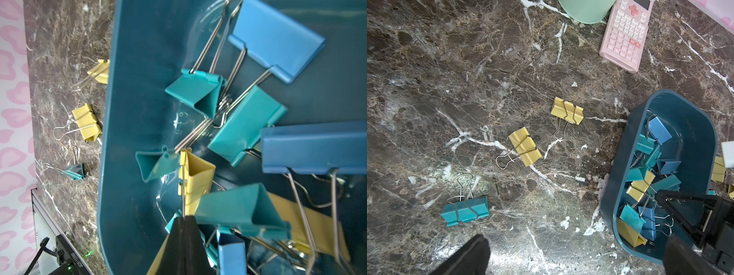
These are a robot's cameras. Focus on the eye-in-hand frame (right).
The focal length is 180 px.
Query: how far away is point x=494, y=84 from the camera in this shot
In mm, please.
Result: The camera is 289 millimeters from point x=494, y=84.
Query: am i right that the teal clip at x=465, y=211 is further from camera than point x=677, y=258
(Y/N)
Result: Y.
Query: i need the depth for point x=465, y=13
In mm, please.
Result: Roughly 290 millimeters.
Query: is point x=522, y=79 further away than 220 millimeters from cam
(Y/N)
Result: Y.
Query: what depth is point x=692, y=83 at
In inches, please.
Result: I'd estimate 14.5 inches.
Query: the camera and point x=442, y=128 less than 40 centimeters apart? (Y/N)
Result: Y.
